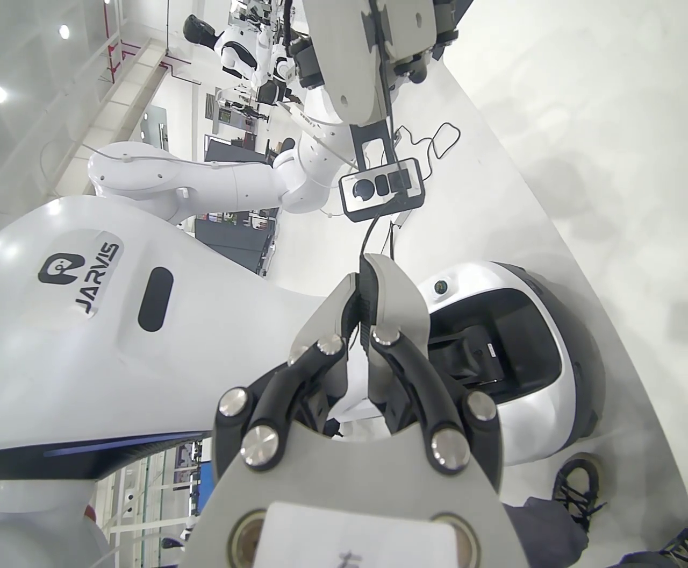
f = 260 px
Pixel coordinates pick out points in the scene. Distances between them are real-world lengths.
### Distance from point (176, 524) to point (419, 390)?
579.4 centimeters.

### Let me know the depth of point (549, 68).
33.0 centimeters.

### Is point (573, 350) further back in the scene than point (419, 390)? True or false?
True.

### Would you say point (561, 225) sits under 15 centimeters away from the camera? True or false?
False.

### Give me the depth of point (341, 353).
8.3 centimeters.

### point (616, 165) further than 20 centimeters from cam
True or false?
True.

